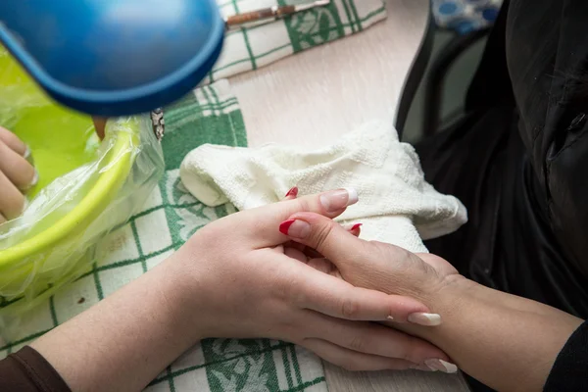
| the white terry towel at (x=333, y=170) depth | 63.4 centimetres. |
